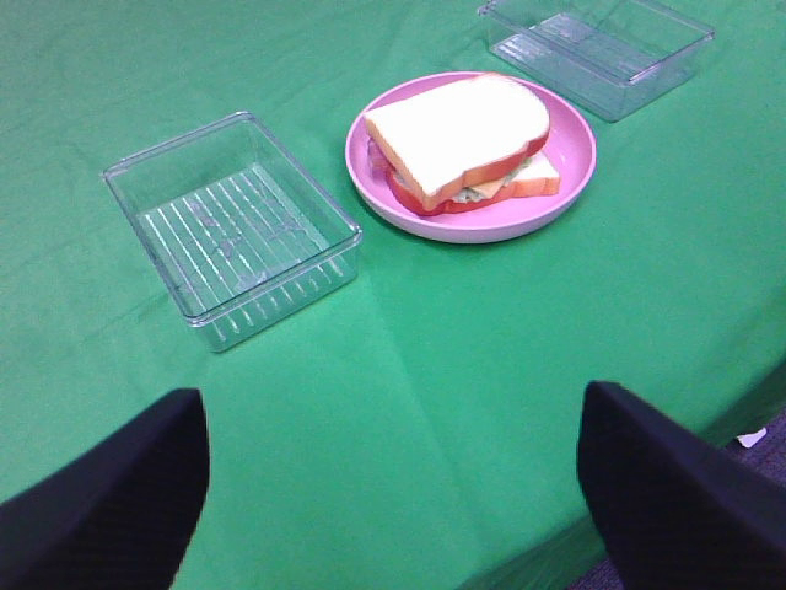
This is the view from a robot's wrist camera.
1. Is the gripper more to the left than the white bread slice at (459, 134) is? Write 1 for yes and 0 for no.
1
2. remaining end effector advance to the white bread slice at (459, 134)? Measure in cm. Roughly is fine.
39
